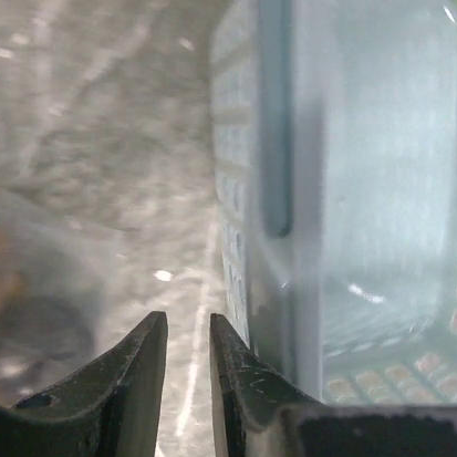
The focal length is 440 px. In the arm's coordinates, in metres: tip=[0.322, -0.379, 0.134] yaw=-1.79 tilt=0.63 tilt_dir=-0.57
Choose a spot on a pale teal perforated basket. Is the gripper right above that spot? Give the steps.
Pale teal perforated basket: at (388, 168)
Where the gripper would land: (161, 244)
Gap right in the image ≈ 0.147 m
Gap up in the image ≈ 0.043 m
Image right, in the arm's axes = (cos(yaw), sin(yaw)) = (cos(-1.79), sin(-1.79)) = (-0.217, -0.976)
Image up, in the arm's axes = (-sin(yaw), cos(yaw)) = (0.976, -0.217)
Move = gap right × image right + gap up × image up = 0.147 × (-0.217, -0.976) + 0.043 × (0.976, -0.217) = (0.010, -0.153) m
New position = tip + move = (0.322, -0.379) + (0.010, -0.153) = (0.332, -0.532) m
Length of the move = √(0.010² + (-0.153)²) = 0.153 m
Lined up (within 0.02 m)? 0.153 ≥ 0.02, so no
